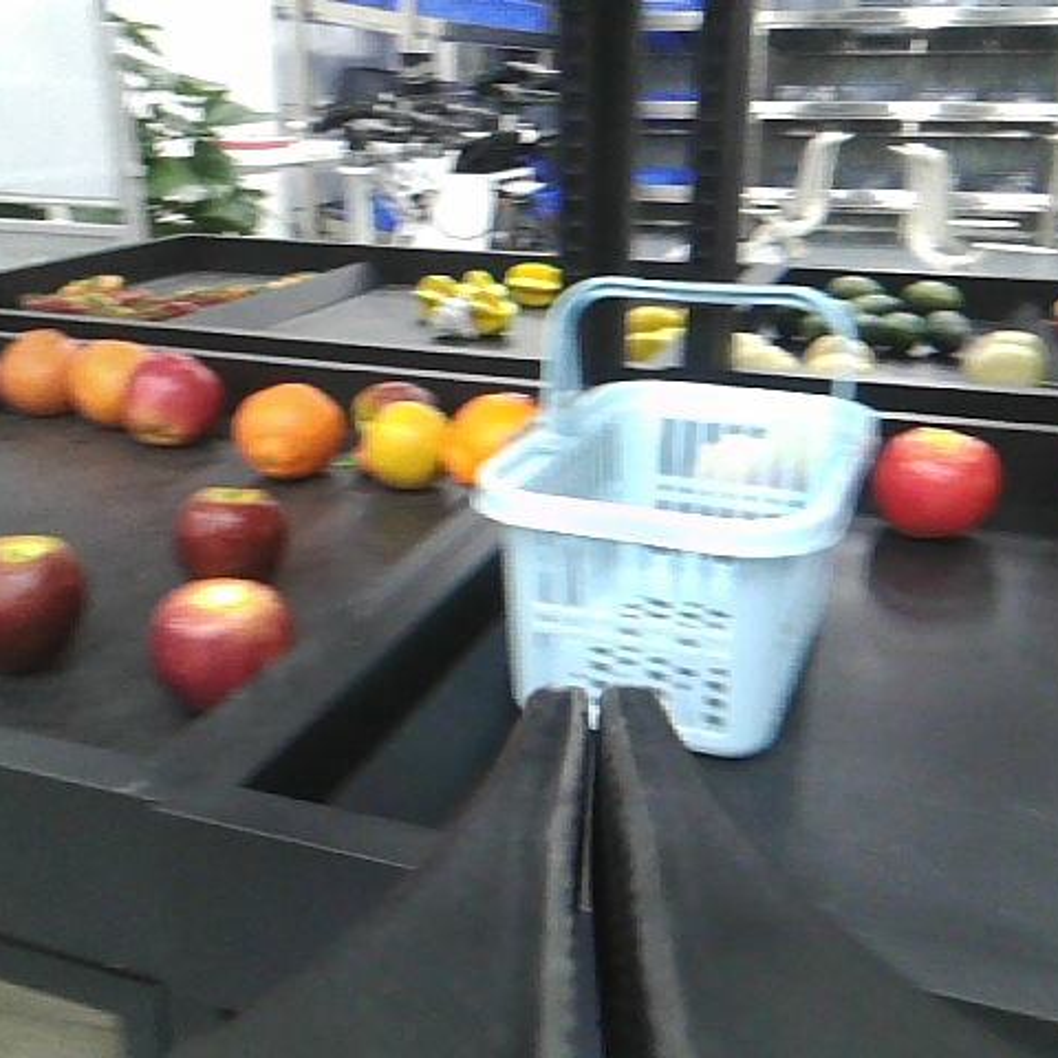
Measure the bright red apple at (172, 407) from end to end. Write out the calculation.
Real size ≈ 9.9 cm
Opposite edges: (163, 444), (186, 352)
Size in the image = √((186 - 163)² + (444 - 352)²) = 95 px
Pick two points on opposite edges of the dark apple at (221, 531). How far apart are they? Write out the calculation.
Real size ≈ 7.6 cm
Opposite edges: (175, 529), (287, 536)
Size in the image = √((287 - 175)² + (536 - 529)²) = 112 px
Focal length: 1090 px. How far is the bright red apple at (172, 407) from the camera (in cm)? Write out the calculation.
Distance from the camera = focal length × real size / size in the image = 1090 × 9.9 / 95 = 113.6 cm
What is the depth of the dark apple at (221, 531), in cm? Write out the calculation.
Distance from the camera = focal length × real size / size in the image = 1090 × 7.6 / 112 = 74.0 cm
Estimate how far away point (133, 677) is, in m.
0.689
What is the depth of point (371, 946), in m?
0.070
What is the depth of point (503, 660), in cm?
69.0
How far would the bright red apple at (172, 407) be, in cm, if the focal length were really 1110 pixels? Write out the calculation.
Distance from the camera = focal length × real size / size in the image = 1110 × 9.9 / 95 = 115.7 cm
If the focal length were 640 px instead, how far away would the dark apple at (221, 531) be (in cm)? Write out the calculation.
Distance from the camera = focal length × real size / size in the image = 640 × 7.6 / 112 = 43.4 cm
